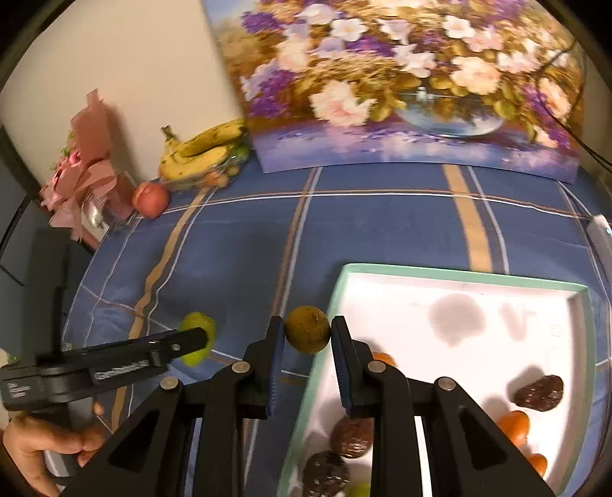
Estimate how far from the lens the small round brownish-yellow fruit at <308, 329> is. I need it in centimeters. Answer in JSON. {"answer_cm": 12.2}
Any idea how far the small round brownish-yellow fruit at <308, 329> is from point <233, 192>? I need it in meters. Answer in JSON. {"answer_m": 0.315}
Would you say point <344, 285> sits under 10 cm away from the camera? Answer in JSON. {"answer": false}
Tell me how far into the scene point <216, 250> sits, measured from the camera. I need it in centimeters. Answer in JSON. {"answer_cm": 30.4}
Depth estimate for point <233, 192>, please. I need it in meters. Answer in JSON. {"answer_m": 0.369}
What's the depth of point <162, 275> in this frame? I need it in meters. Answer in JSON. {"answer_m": 0.313}
